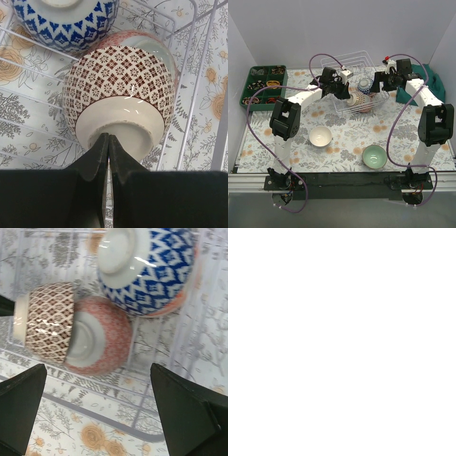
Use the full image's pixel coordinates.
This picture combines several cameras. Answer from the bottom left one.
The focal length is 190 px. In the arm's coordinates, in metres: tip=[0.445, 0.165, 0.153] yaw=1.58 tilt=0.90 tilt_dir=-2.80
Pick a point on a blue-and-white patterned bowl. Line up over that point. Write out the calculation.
Blue-and-white patterned bowl: at (161, 271)
Spot straight below the gripper: (129, 355)
Offset right in the image: about 0.044 m
Offset up in the image: about 0.086 m
Image right, in the arm's axes = (cos(yaw), sin(yaw)) = (cos(1.58), sin(1.58)) = (-0.009, 1.000)
Image up, in the arm's axes = (-sin(yaw), cos(yaw)) = (-1.000, -0.009)
Move = offset right * image right + offset up * image up = 0.044 * (-0.009, 1.000) + 0.086 * (-1.000, -0.009) = (-0.086, 0.043) m
Target = tip + move = (0.445, 0.165) + (-0.086, 0.043) = (0.359, 0.208) m
Distance to move = sqrt((-0.086)^2 + 0.043^2) = 0.096 m
Already lined up (within 0.02 m)? 0.096 >= 0.02, so no
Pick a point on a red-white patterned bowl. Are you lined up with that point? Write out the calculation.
Red-white patterned bowl: at (113, 332)
Spot straight below the gripper: (129, 355)
Offset right in the image: about -0.013 m
Offset up in the image: about 0.030 m
Image right, in the arm's axes = (cos(yaw), sin(yaw)) = (cos(1.58), sin(1.58)) = (-0.009, 1.000)
Image up, in the arm's axes = (-sin(yaw), cos(yaw)) = (-1.000, -0.009)
Move = offset right * image right + offset up * image up = -0.013 * (-0.009, 1.000) + 0.030 * (-1.000, -0.009) = (-0.030, -0.013) m
Target = tip + move = (0.445, 0.165) + (-0.030, -0.013) = (0.415, 0.152) m
Distance to move = sqrt((-0.030)^2 + (-0.013)^2) = 0.033 m
Lined up (within 0.02 m)? 0.033 >= 0.02, so no
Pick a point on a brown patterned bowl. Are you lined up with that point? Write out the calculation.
Brown patterned bowl: at (49, 320)
Spot straight below the gripper: (129, 355)
Offset right in the image: about -0.071 m
Offset up in the image: about 0.042 m
Image right, in the arm's axes = (cos(yaw), sin(yaw)) = (cos(1.58), sin(1.58)) = (-0.009, 1.000)
Image up, in the arm's axes = (-sin(yaw), cos(yaw)) = (-1.000, -0.009)
Move = offset right * image right + offset up * image up = -0.071 * (-0.009, 1.000) + 0.042 * (-1.000, -0.009) = (-0.041, -0.071) m
Target = tip + move = (0.445, 0.165) + (-0.041, -0.071) = (0.404, 0.094) m
Distance to move = sqrt((-0.041)^2 + (-0.071)^2) = 0.082 m
Lined up (within 0.02 m)? 0.082 >= 0.02, so no
